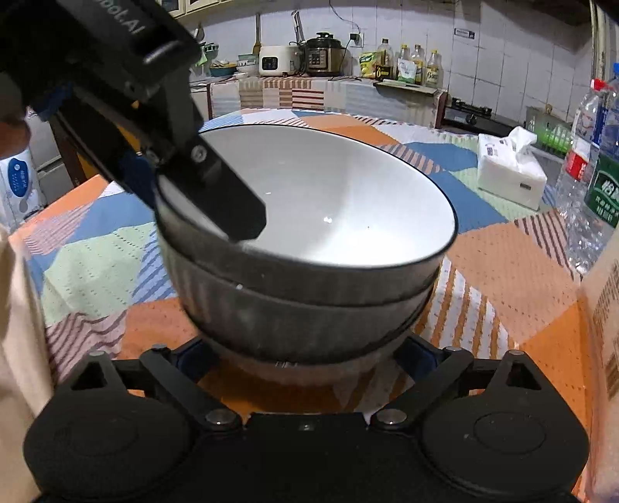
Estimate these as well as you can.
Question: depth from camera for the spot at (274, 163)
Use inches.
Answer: 6.8

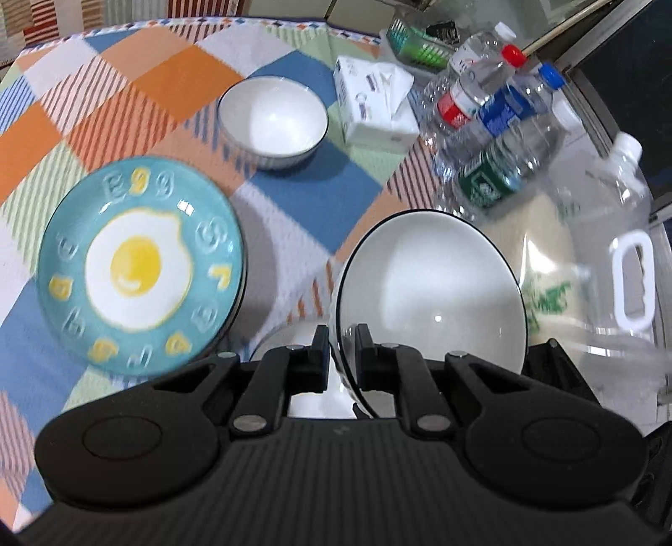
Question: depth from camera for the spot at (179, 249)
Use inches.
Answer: 10.2

